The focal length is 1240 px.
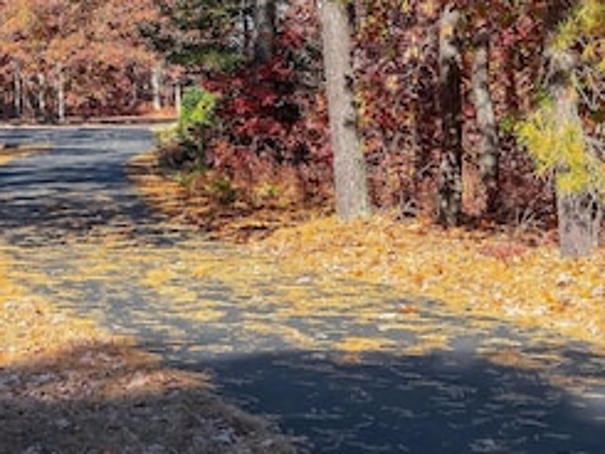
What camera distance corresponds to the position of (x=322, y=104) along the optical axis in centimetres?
2309

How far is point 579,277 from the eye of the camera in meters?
13.2

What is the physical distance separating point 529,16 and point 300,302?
5.65 meters

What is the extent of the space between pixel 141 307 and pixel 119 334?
4.91 ft

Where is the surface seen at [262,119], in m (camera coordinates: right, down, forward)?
(-0.77, -2.08, 23.88)

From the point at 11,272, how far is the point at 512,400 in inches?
319

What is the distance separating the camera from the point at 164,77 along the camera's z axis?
259 feet

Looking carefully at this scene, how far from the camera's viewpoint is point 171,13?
34860mm

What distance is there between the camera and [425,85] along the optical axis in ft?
64.6

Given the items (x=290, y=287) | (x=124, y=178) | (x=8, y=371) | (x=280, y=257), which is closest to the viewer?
(x=8, y=371)

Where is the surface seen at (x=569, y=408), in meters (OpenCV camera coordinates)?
(1.71, 1.16, 8.16)

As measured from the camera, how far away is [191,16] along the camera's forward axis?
32519 mm

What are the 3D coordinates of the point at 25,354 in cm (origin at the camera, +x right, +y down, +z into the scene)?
(-224, 103, 999)

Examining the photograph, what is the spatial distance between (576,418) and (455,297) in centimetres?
507

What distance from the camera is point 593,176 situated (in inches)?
563

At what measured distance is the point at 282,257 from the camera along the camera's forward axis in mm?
16132

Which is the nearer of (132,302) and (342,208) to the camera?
(132,302)

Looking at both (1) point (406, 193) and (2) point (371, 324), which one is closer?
(2) point (371, 324)

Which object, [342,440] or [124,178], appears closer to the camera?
[342,440]

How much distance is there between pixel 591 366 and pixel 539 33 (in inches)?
299

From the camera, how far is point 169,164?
3151cm

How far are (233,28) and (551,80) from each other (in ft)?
67.0

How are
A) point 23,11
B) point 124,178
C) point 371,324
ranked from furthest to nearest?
point 23,11
point 124,178
point 371,324
